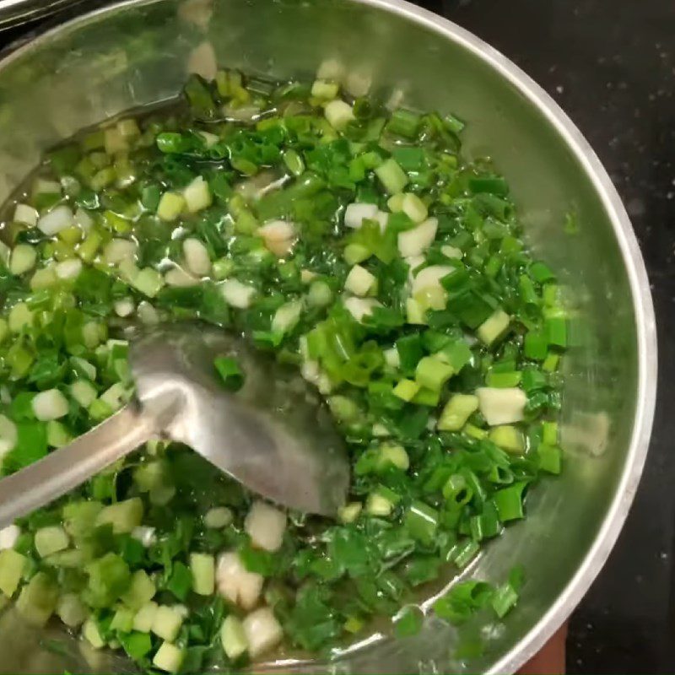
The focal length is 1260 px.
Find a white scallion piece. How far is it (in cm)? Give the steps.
Pixel: (237, 581)
Opposite edges: (220, 555), (254, 605)
Span in the image = sqrt((254 - 220)**2 + (605 - 555)**2) = 60 px
Physical span ~ 1.4 cm
Depth = focal length * physical span / span in the image = 1260 * 1.4 / 60 = 29.4 cm
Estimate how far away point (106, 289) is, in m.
0.31
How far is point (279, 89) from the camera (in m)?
0.32
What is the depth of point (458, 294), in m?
0.29
